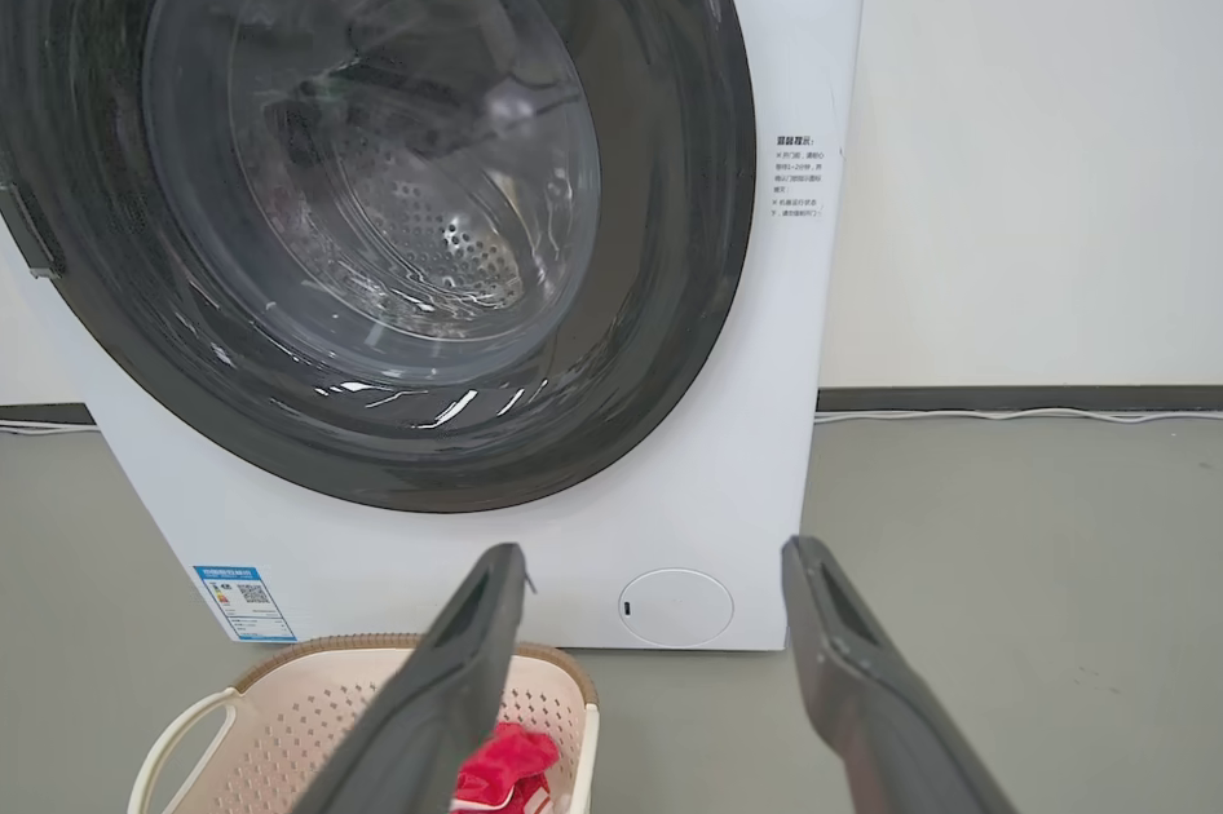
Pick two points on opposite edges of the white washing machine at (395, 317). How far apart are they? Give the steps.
Actual span ~ 61.4 cm
Edge pixels: (44, 317), (822, 317)
Span in pixels = 822 - 44 = 778 px
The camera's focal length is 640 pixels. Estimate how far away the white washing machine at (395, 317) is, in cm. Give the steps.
Distance from the camera = focal length * actual span / span in pixels = 640 * 61.4 / 778 = 50.5 cm
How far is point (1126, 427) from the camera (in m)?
1.052
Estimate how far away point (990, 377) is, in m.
1.070
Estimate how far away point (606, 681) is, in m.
0.683
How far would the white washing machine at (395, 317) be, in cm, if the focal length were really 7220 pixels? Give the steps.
Distance from the camera = focal length * actual span / span in pixels = 7220 * 61.4 / 778 = 569.8 cm
